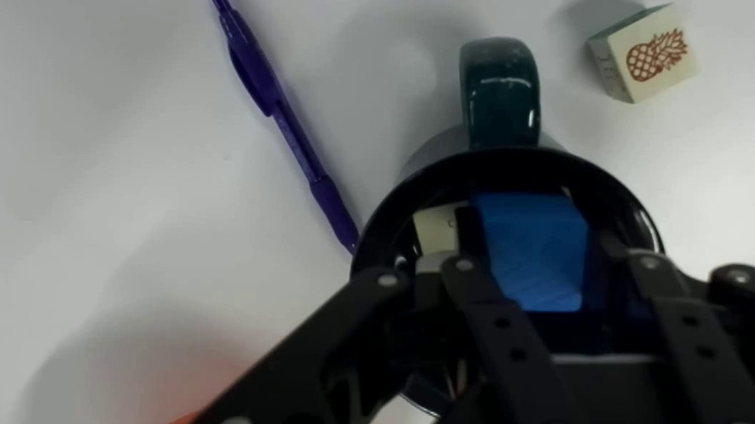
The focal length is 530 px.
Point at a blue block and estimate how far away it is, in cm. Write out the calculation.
Position in the image: (533, 233)
Edge pixels: (531, 194), (531, 311)
Span in pixels = 311 - 194 = 117 px
Real span ≈ 3.6 cm
Distance = focal length * real span / span in pixels = 530 * 3.6 / 117 = 16.3 cm
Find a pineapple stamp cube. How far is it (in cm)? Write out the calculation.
Position in the image: (648, 54)
Edge pixels: (625, 18), (659, 91)
Span in pixels = sqrt((659 - 625)^2 + (91 - 18)^2) = 81 px
Real span ≈ 3.3 cm
Distance = focal length * real span / span in pixels = 530 * 3.3 / 81 = 21.6 cm
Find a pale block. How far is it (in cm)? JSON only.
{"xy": [436, 226], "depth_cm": 17.2}
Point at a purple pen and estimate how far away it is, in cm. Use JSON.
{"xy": [278, 105], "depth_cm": 24.7}
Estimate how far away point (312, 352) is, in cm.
9.5
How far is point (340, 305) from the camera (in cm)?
11.0
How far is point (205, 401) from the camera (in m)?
0.296
